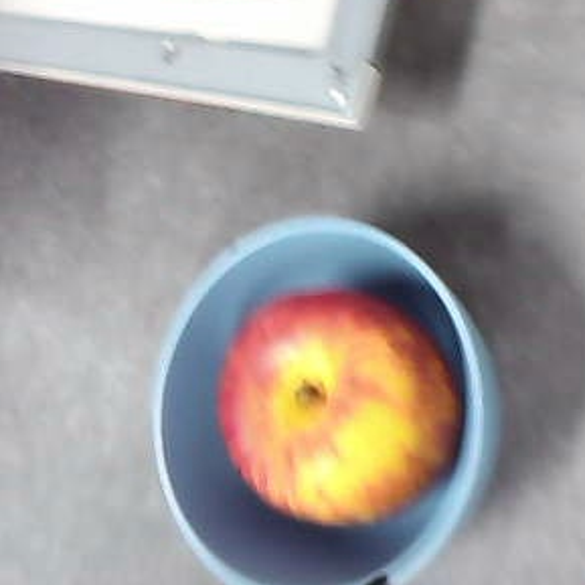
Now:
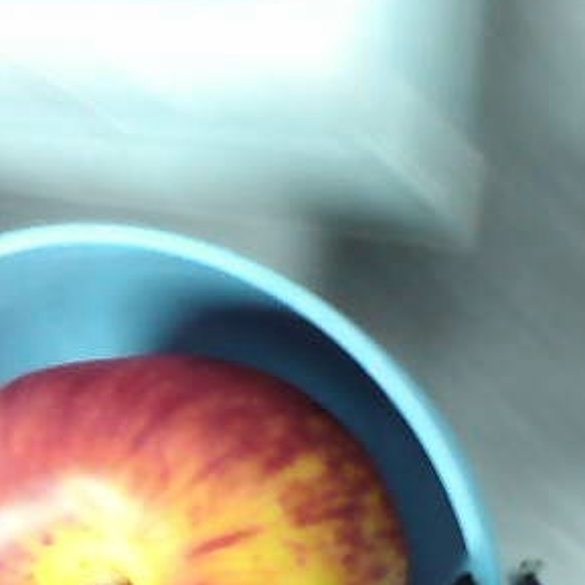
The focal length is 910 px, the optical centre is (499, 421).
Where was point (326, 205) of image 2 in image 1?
[320, 129]
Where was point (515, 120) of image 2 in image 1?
[443, 80]
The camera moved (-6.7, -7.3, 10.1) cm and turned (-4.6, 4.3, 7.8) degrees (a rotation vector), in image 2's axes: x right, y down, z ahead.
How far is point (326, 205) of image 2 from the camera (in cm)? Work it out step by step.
In image 1: (320, 129)
Lens distortion: small
Without the rotation = (320, 129) rotated by (4.6, -4.3, -7.8) degrees = (196, 73)
Disparity in y = 73 − 205 = -132 px
Pixels from centre = 73 − 421 = -348 px
Depth = (focal length × move down − pixels from centre × move ahead) / disparity = (910 × (-7.3) − (-348) × 10.1) / (-132) = (-6643 − (-3514.8)) / (-132) = -3128.2 / (-132) = 23.7 cm
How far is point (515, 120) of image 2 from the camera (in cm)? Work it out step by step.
In image 1: (443, 80)
Lens distortion: small
Without the rotation = (443, 80) rotated by (4.6, -4.3, -7.8) degrees = (318, 6)
Disparity in x = 318 − 515 = -197 px
Pixels from centre = 318 − 499 = -181 px
Depth = (focal length × move right − pixels from centre × move ahead) / disparity = (910 × (-6.7) − (-181) × 10.1) / (-197) = (-6097 − (-1828.1)) / (-197) = -4268.9 / (-197) = 21.7 cm
